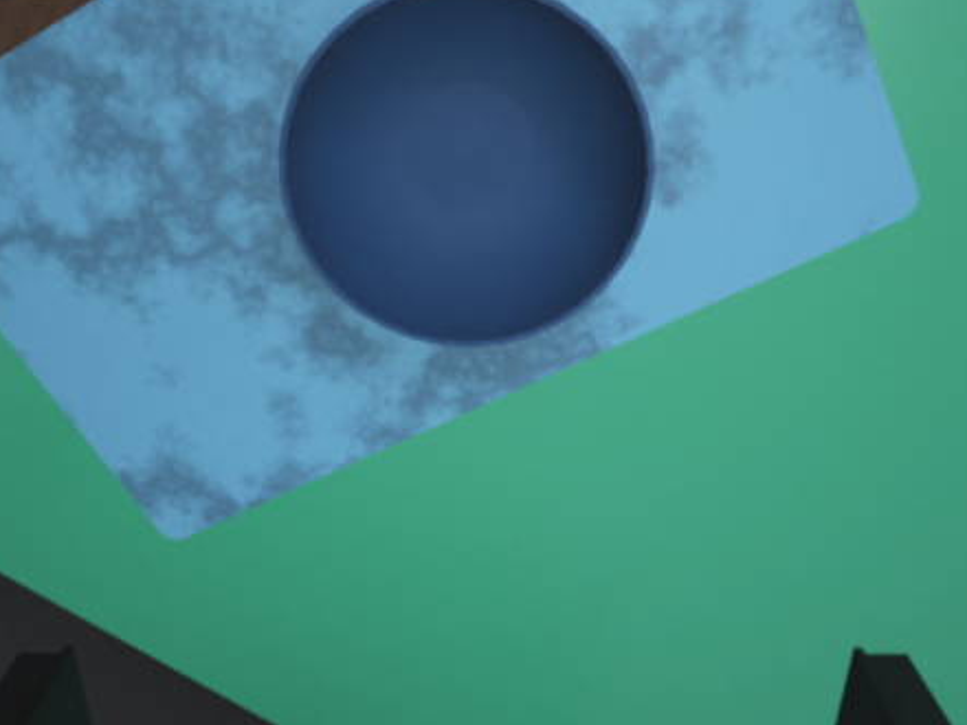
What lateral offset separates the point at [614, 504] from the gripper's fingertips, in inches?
3.5 inches to the right
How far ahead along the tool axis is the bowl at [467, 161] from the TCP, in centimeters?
~34.9 centimeters
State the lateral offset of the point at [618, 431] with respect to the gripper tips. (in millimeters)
89 millimeters to the right
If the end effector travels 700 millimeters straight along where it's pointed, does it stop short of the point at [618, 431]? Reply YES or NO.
NO
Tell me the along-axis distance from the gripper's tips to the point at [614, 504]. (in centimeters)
~35.0 centimeters
